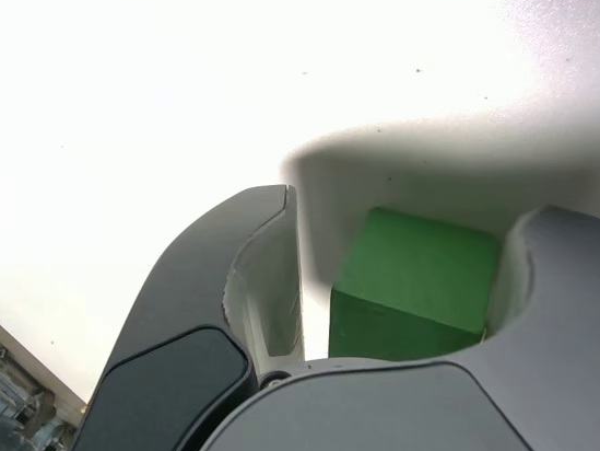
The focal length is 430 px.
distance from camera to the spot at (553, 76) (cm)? 10.0
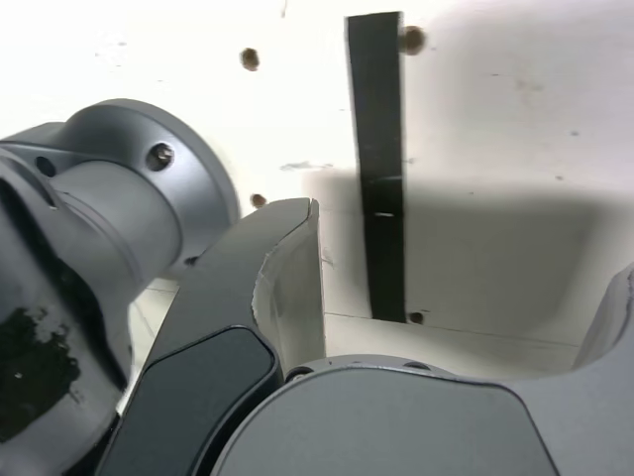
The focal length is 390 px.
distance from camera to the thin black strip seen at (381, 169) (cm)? 16.6
